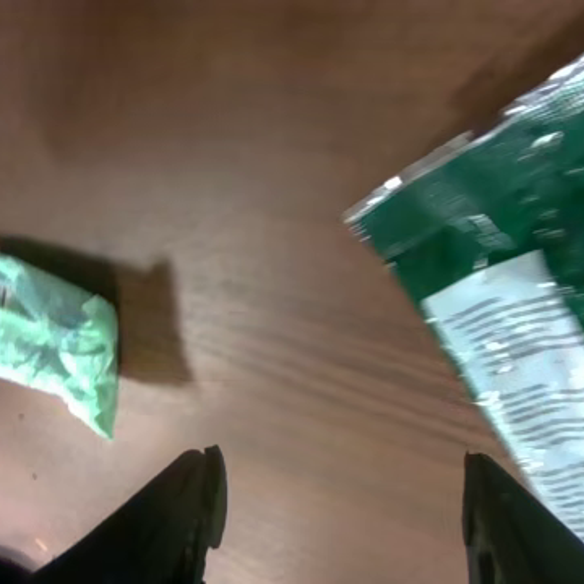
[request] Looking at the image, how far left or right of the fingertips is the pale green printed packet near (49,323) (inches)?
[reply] left by 6.0 inches
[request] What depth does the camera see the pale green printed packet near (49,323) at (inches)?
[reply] 11.1 inches
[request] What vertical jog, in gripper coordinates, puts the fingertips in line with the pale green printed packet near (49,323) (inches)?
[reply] down by 2.4 inches
